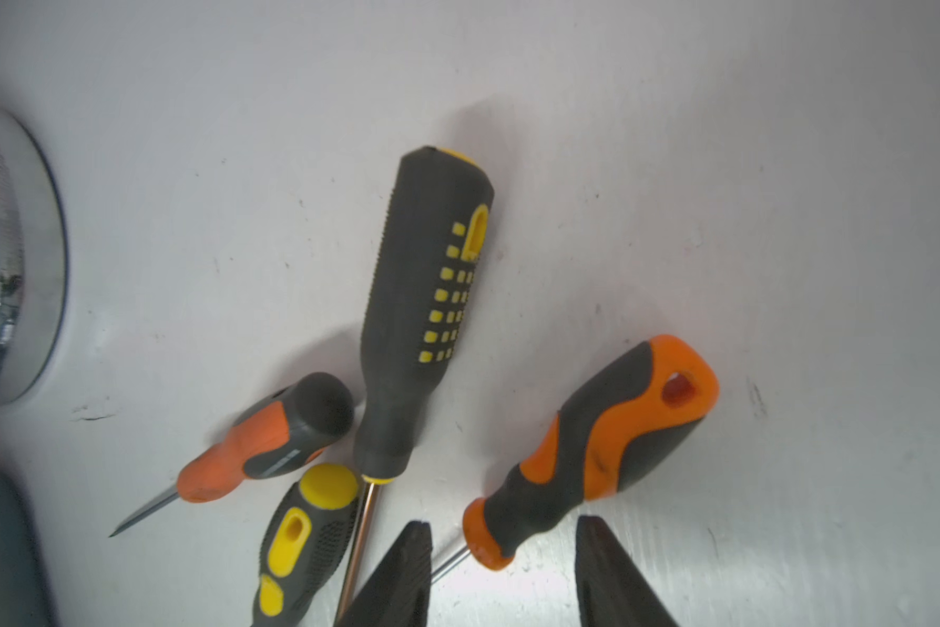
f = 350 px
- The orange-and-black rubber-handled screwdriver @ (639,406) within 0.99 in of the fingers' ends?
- no
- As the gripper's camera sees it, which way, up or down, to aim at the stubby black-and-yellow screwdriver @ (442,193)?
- up
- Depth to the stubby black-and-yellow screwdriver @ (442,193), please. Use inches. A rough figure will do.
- 3 in
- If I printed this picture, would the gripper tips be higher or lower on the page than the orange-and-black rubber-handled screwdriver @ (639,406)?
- lower
